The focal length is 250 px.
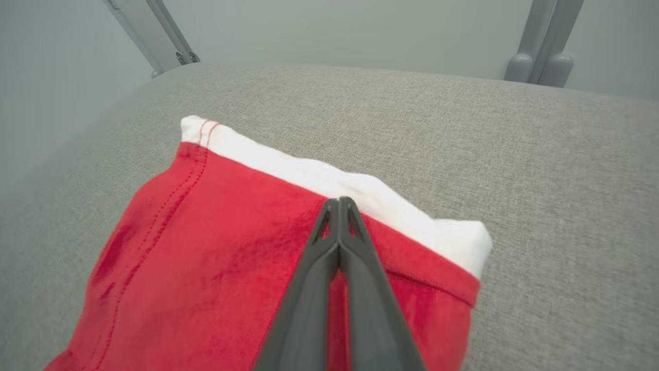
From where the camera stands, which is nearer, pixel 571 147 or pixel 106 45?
pixel 571 147

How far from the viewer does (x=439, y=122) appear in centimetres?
19.2

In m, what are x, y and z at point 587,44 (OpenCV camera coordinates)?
(0.413, -0.228, 0.383)

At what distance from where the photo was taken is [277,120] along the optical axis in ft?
0.787

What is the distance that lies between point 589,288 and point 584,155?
86 mm

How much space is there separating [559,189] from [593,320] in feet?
0.224

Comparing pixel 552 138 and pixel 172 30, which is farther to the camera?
pixel 172 30

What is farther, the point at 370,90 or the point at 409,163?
the point at 370,90

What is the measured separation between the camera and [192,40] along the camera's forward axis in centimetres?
79.7

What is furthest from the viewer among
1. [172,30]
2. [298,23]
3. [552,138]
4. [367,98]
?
[172,30]

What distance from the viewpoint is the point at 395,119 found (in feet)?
0.670

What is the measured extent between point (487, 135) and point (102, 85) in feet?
2.897

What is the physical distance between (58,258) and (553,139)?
380 mm

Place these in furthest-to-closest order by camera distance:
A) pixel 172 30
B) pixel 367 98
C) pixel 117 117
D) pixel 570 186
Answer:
pixel 172 30, pixel 117 117, pixel 367 98, pixel 570 186

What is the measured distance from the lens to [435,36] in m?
0.480

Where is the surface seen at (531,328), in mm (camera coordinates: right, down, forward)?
(82, 58, 101)

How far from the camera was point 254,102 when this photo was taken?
0.900ft

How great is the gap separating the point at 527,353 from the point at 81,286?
26.8cm

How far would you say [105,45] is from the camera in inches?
25.03

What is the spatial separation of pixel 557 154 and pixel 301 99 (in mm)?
211

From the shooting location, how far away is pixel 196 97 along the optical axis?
0.320 meters

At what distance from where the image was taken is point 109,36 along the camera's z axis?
2.101 feet

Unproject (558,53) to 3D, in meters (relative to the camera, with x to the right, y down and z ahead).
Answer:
(0.385, -0.224, 0.410)
